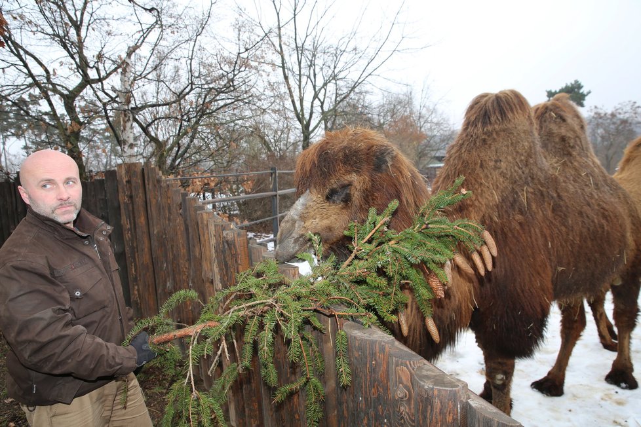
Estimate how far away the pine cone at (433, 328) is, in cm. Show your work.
Edge pixels: (426, 316), (438, 343)
True span ≈ 14.6 cm
Span in pixels = √((438 - 426)² + (343 - 316)²) = 30 px
Focal length ≈ 360 px
Depth = focal length × true span / span in pixels = 360 × 14.6 / 30 = 175.2 cm
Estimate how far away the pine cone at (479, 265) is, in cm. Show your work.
Edge pixels: (473, 252), (484, 275)
True span ≈ 15.0 cm
Span in pixels = √((484 - 473)² + (275 - 252)²) = 25 px
Depth = focal length × true span / span in pixels = 360 × 15.0 / 25 = 216.0 cm
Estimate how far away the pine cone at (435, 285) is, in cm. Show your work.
Edge pixels: (430, 273), (442, 298)
True span ≈ 15.3 cm
Span in pixels = √((442 - 430)² + (298 - 273)²) = 28 px
Depth = focal length × true span / span in pixels = 360 × 15.3 / 28 = 196.7 cm
